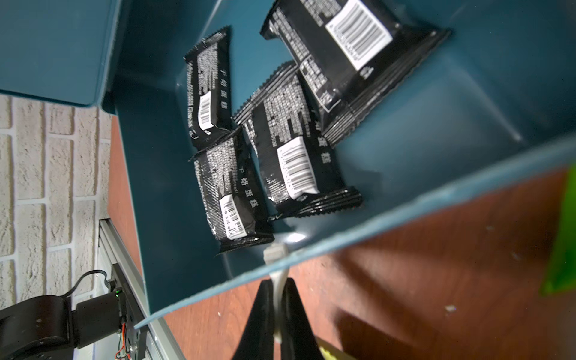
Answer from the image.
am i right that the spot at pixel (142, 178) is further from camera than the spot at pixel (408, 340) Yes.
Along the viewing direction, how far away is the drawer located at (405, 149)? 80 mm.
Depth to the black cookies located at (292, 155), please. 98 mm.
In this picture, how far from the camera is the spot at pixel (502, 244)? 66 mm.
